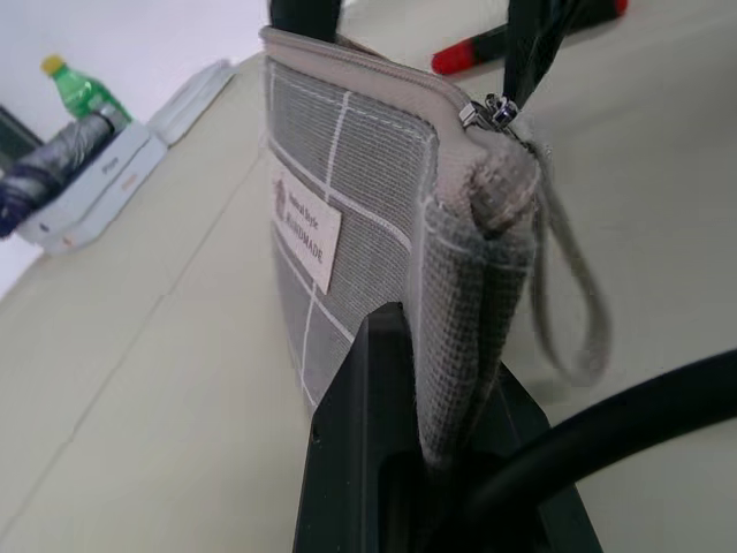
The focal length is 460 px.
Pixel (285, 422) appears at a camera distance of 7.1 inches.
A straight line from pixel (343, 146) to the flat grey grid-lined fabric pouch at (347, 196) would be 0.5 inches long.
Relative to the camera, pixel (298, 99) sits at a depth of 5.3 inches.
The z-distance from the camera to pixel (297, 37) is 5.3 inches.
